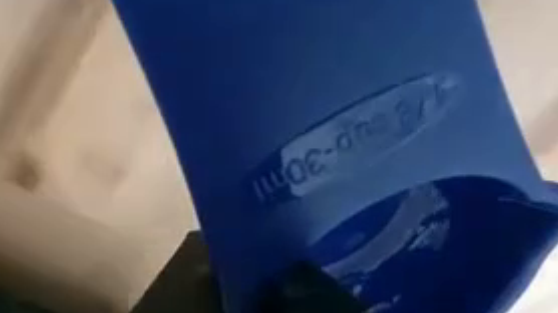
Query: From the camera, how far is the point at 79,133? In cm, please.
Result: 18.6
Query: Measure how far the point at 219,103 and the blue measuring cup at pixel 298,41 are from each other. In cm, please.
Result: 1.4
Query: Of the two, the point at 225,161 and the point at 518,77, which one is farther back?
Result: point at 518,77
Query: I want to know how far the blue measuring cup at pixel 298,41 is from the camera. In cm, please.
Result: 9.1
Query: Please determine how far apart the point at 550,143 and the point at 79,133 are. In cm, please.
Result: 14.4
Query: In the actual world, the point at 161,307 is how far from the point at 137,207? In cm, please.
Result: 14.0
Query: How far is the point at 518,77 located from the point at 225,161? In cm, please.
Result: 13.1
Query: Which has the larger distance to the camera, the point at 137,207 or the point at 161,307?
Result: point at 137,207
